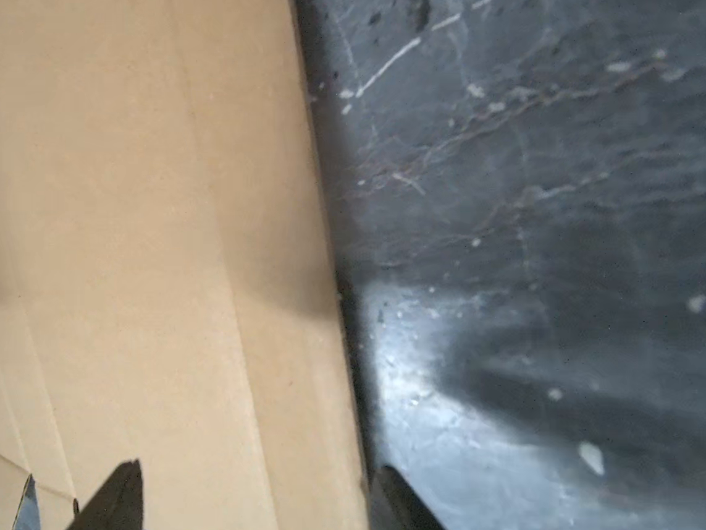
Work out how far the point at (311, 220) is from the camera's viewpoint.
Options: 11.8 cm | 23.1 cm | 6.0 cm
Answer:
11.8 cm
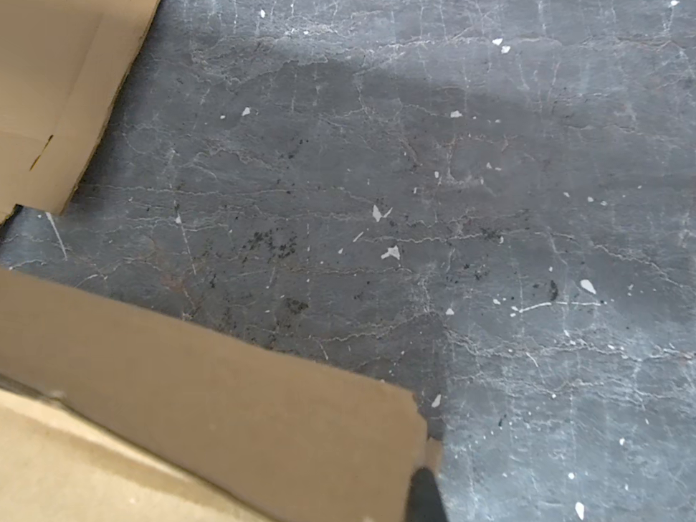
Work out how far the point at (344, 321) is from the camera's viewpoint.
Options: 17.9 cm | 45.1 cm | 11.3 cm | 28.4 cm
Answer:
28.4 cm
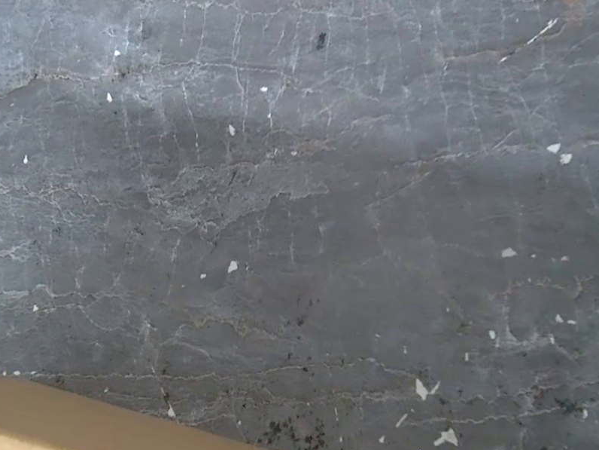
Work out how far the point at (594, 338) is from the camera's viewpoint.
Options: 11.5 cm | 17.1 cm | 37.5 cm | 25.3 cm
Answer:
25.3 cm
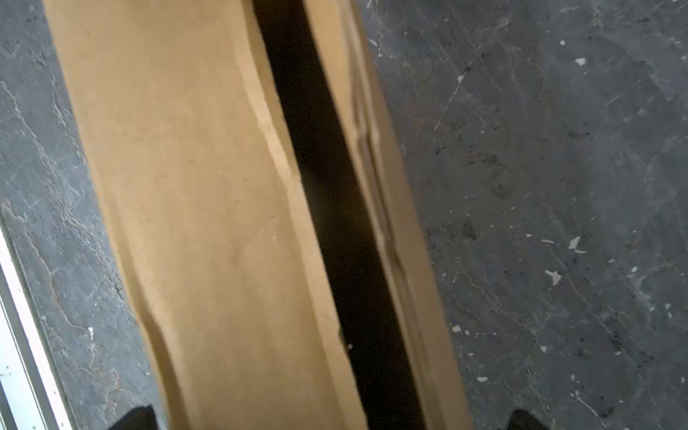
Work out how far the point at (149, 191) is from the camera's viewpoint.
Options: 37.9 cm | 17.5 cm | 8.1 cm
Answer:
8.1 cm
